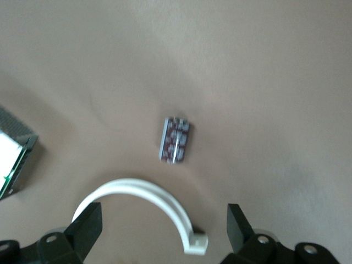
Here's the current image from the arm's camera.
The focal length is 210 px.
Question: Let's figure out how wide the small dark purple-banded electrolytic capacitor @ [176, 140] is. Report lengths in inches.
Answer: 1.1 inches.

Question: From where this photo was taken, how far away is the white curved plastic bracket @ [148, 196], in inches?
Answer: 10.0 inches.

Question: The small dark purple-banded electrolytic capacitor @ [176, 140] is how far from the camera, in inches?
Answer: 9.2 inches.

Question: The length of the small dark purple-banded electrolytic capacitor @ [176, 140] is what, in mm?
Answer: 51 millimeters.

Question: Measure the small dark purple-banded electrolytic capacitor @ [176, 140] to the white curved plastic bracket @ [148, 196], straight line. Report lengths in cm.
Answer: 7.8 centimeters.

